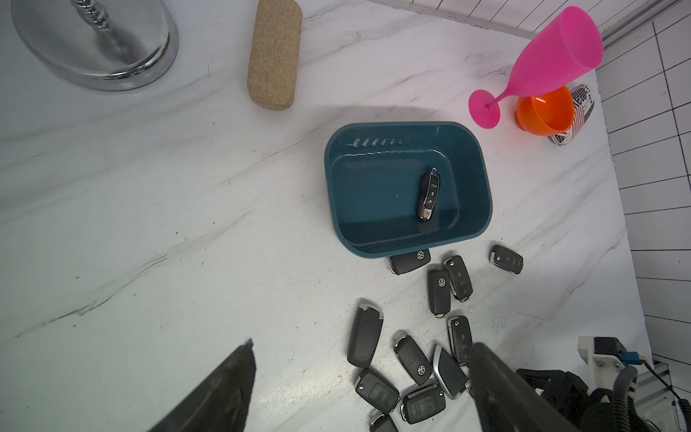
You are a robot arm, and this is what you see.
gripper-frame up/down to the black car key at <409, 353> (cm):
down: 23.5
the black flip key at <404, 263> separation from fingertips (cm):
27.9
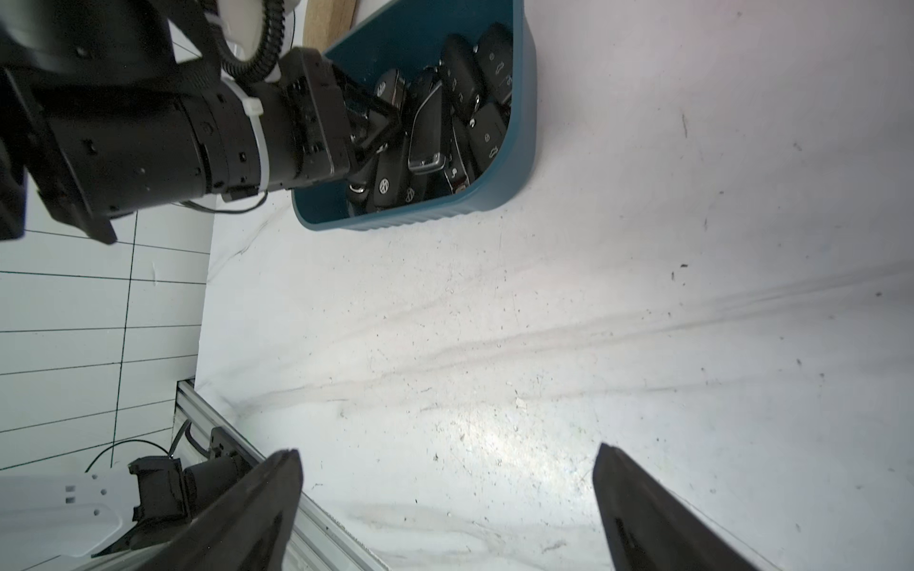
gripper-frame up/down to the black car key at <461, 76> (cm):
up: 11.4
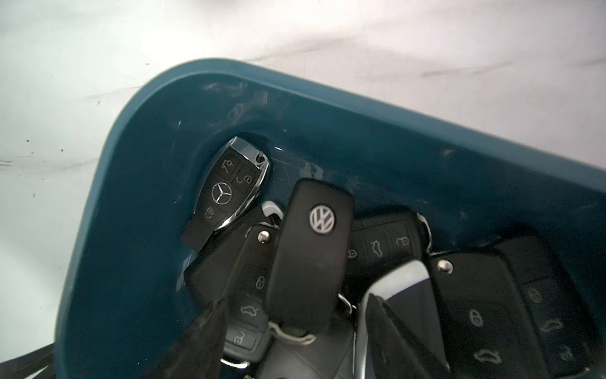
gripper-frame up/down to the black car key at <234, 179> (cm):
up: 3.6
